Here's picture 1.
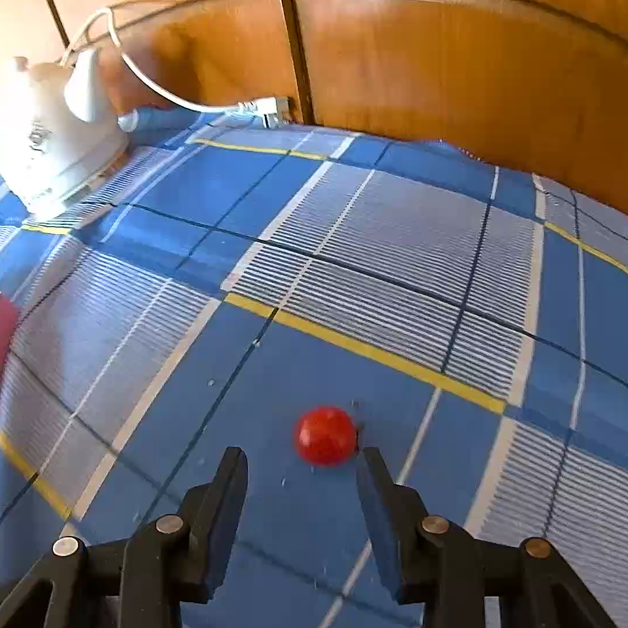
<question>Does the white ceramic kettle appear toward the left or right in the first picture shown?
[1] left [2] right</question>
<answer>[1] left</answer>
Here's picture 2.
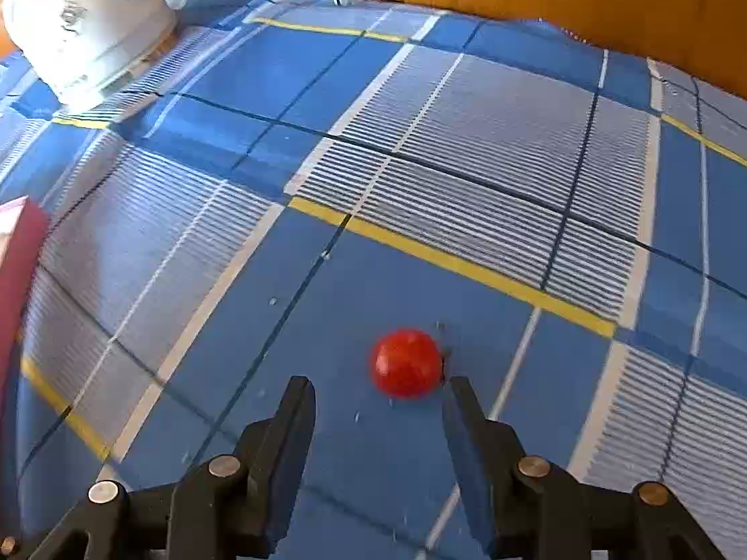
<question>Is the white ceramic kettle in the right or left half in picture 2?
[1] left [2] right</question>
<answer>[1] left</answer>
